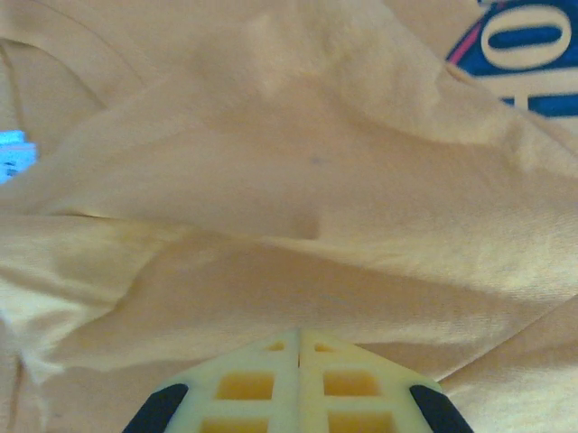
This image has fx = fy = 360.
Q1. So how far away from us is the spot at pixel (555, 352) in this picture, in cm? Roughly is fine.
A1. Around 10 cm.

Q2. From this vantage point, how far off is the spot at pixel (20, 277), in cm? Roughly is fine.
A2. Around 11 cm.

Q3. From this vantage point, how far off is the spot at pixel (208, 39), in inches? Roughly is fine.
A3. Around 5 in.

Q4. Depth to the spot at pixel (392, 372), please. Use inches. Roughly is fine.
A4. Around 3 in.

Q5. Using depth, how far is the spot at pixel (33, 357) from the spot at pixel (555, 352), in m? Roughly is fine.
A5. Around 0.17 m.

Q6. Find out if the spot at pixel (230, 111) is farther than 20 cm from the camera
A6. No.

